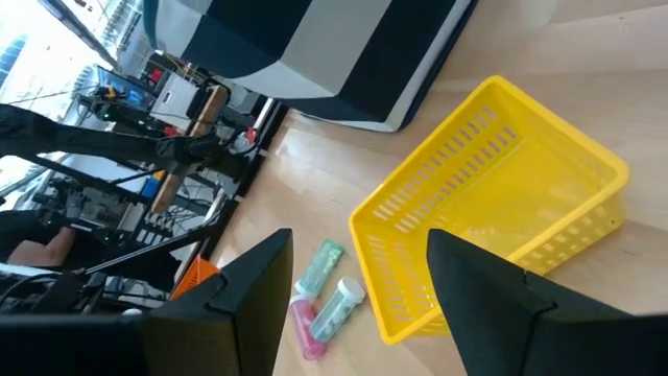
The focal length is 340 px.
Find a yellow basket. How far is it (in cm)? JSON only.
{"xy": [506, 181], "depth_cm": 24.7}
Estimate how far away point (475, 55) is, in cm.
33.0
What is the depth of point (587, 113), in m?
0.222
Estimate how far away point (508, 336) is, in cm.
6.6
